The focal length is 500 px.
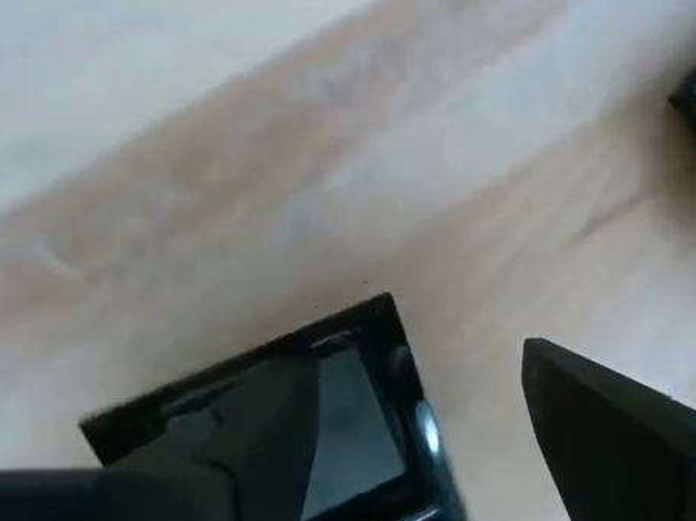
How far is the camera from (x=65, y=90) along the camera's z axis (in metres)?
0.10

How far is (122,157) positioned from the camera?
0.330 ft

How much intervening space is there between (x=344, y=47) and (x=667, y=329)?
0.12m

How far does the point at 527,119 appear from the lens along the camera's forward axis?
0.12 meters

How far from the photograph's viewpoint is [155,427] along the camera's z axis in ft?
0.33

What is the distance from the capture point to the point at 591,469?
0.252ft

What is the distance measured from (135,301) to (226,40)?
0.06 meters

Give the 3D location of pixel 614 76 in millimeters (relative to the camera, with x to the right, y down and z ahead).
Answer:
(65, -45, 119)

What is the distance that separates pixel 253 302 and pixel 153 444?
0.05 m

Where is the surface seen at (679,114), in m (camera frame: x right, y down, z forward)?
(0.085, -0.037, 0.124)

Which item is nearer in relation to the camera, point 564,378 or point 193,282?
point 564,378

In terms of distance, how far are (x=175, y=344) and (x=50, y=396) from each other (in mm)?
27

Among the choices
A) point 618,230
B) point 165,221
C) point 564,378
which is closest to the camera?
point 564,378

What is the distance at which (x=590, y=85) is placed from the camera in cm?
11.8

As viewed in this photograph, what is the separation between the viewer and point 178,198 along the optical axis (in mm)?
104

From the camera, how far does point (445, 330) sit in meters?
0.12

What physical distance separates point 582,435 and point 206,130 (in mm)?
90

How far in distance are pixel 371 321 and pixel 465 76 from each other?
0.192 ft

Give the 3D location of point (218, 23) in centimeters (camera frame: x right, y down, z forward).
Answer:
(-2.5, -4.6, 10.0)

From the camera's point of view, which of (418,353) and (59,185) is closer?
(59,185)

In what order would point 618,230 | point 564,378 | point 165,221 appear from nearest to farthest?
point 564,378
point 165,221
point 618,230

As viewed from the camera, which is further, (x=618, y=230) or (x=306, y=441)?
(x=618, y=230)

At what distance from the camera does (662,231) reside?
130mm
